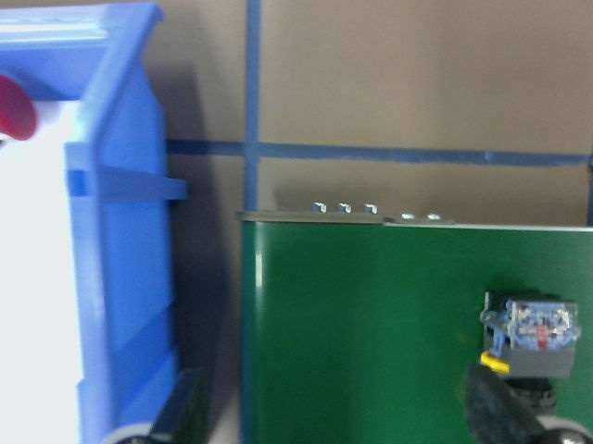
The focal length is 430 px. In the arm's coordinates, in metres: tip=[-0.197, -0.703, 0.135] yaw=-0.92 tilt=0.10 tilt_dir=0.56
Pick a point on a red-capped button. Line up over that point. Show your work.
Red-capped button: pixel (17, 111)
Going straight down, the gripper lands at: (321, 325)
Error right in the image ~ -0.172 m
Error up in the image ~ 0.123 m
Image right, in the arm's axes = (cos(yaw), sin(yaw)) = (cos(-0.92), sin(-0.92)) = (0.606, -0.796)
Image up, in the arm's axes = (-sin(yaw), cos(yaw)) = (0.796, 0.606)
Move = error right * image right + error up * image up = -0.172 * (0.606, -0.796) + 0.123 * (0.796, 0.606) = (-0.006, 0.211) m
Target = tip + move = (-0.197, -0.703) + (-0.006, 0.211) = (-0.203, -0.492) m
Length of the move = sqrt((-0.006)**2 + 0.211**2) = 0.211 m
Lined up before moving (within 0.02 m)? 0.211 >= 0.02, so no
